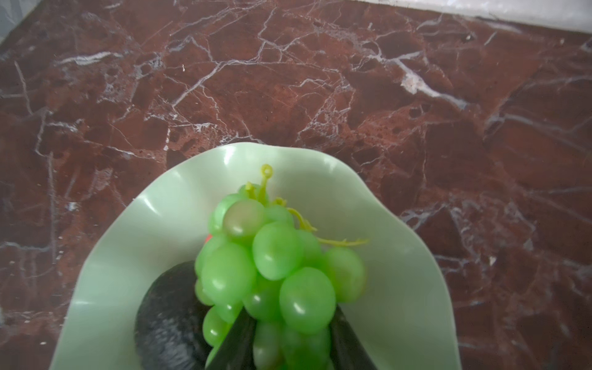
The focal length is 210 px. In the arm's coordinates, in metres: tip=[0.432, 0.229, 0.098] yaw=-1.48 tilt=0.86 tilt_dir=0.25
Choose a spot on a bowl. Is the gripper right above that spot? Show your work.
Bowl: at (401, 319)
Going straight down, the gripper lands at: (286, 304)
Error right in the picture ≈ 0.059 m
Error up in the picture ≈ -0.010 m
Picture right, in the arm's axes = (cos(yaw), sin(yaw)) = (cos(-1.48), sin(-1.48)) = (0.091, -0.996)
Picture up, in the arm's axes = (-sin(yaw), cos(yaw)) = (0.996, 0.091)
Move = error right × picture right + error up × picture up = 0.059 × (0.091, -0.996) + (-0.010) × (0.996, 0.091) = (-0.005, -0.060) m
Target = tip + move = (0.432, 0.229) + (-0.005, -0.060) = (0.427, 0.169) m
Distance to move = √((-0.005)² + (-0.060)²) = 0.060 m
Lined up (within 0.02 m)? 0.060 ≥ 0.02, so no
